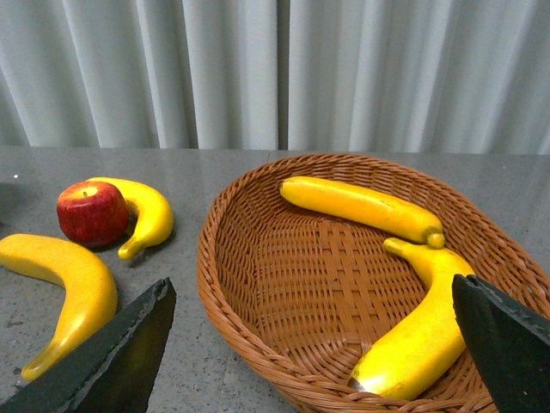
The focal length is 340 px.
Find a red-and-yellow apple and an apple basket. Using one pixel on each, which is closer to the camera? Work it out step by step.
Red-and-yellow apple: at (92, 211), depth: about 34.7 cm
Apple basket: at (302, 288), depth: about 30.9 cm
Comparison: 30.9 < 34.7
Closer: apple basket
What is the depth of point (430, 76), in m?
0.582
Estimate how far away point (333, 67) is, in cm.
60.1
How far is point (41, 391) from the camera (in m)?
0.060
